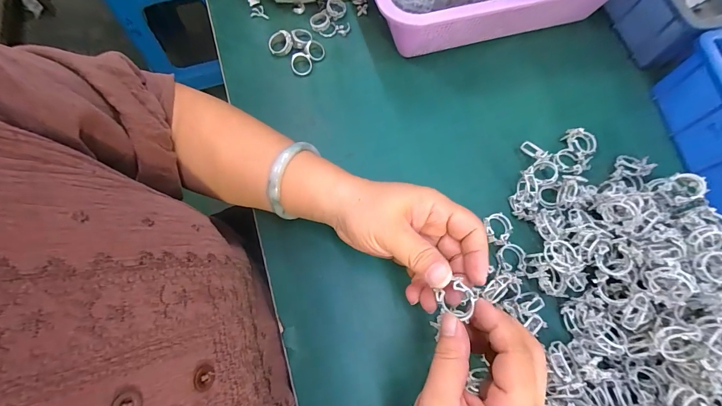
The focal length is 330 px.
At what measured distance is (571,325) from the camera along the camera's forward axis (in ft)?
0.91

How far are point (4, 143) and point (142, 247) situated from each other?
76 millimetres

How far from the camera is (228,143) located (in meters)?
0.27

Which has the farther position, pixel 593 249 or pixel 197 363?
pixel 593 249

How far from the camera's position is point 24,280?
5.58 inches

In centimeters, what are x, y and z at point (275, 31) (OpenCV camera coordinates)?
(-10.0, -20.1, 38.3)

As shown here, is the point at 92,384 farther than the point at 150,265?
No

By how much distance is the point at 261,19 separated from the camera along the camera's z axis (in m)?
0.40

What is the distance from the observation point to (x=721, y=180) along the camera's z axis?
0.31m

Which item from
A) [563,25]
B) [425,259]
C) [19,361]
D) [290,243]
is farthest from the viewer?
[563,25]

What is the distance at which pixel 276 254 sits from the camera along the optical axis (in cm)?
31.1

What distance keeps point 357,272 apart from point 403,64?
245mm

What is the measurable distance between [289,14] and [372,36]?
0.11m

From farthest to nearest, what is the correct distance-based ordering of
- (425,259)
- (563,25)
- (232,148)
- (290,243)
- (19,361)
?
(563,25) → (290,243) → (232,148) → (425,259) → (19,361)

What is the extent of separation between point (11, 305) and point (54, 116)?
10.4cm

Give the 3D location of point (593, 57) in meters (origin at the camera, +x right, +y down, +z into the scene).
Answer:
(0.279, -0.174, 0.392)

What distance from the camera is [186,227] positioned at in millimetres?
220

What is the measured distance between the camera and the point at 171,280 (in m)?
0.19

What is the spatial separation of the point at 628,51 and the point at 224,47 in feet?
1.56

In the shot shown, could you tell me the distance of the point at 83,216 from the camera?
168mm

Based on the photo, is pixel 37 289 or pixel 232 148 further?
pixel 232 148

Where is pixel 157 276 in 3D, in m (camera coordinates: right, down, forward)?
(-0.114, 0.041, 0.183)

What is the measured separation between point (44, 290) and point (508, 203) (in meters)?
0.34
